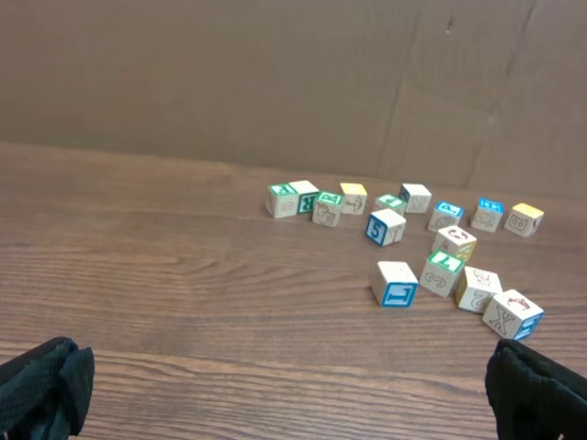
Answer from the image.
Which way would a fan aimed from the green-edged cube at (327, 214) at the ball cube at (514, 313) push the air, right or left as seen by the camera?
Right.

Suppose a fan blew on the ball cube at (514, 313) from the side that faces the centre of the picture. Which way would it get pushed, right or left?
Right.

